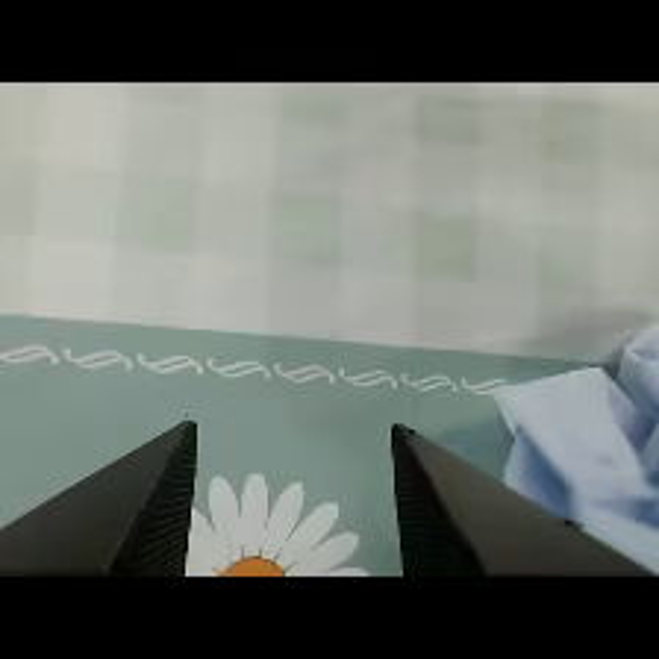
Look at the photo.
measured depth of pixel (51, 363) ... 34.0 cm
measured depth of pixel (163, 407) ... 34.9 cm
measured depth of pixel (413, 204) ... 39.1 cm
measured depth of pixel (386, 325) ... 37.9 cm
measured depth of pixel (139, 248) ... 35.5 cm
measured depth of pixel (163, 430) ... 34.8 cm
